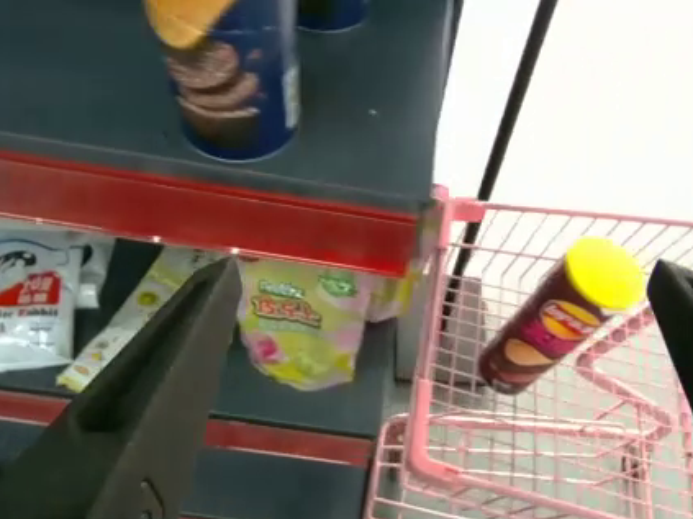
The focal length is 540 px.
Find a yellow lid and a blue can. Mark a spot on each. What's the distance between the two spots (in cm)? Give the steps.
Yellow lid: pixel (605, 272), depth ≈ 44.0 cm
Blue can: pixel (230, 48), depth ≈ 22.6 cm
Offset across the image ≈ 25.3 cm
Depth offset = 44.0 - 22.6 = 21.4 cm
Straight-line distance = sqrt(offset across the image^2 + depth offset^2) = sqrt(25.3^2 + 21.4^2) = 33.1 cm
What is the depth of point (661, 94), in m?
2.08
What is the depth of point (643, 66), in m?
2.15
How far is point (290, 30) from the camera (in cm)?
23.9
